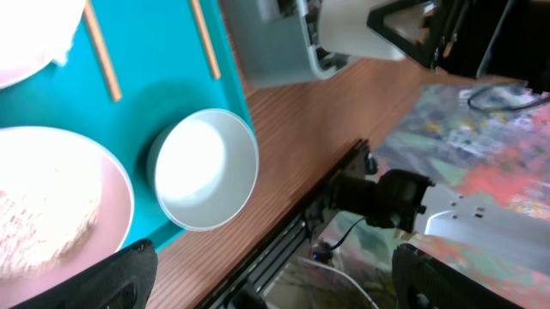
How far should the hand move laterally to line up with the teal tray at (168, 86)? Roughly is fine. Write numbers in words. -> eleven centimetres to the left
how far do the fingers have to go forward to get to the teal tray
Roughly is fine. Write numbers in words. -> twenty-one centimetres
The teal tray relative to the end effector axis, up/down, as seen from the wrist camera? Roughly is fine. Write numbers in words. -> one centimetre up
